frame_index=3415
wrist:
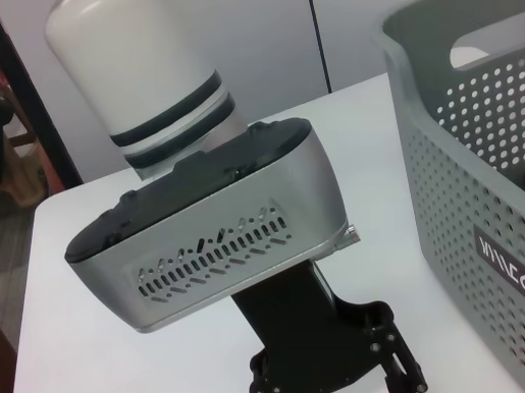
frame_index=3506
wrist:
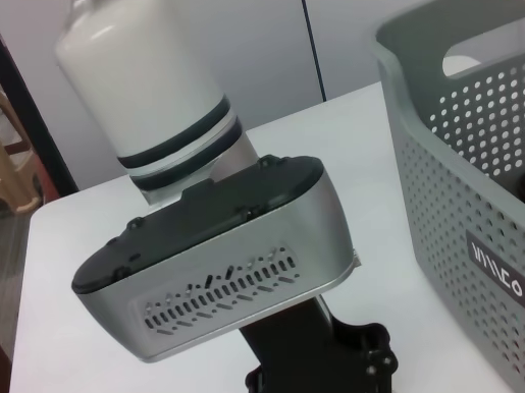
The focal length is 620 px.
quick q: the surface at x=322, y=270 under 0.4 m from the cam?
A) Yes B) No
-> A)
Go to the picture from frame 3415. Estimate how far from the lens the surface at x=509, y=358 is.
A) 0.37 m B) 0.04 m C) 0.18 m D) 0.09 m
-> A)
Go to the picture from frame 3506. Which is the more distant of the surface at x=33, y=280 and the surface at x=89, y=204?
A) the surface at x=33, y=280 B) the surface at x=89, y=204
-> B)
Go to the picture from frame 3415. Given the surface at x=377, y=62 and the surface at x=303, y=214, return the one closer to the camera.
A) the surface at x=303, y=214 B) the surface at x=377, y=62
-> A)
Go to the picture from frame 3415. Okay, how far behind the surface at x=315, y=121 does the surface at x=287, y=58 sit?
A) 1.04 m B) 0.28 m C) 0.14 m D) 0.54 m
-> C)
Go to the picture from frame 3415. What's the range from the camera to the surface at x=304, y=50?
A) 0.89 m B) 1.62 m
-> A)
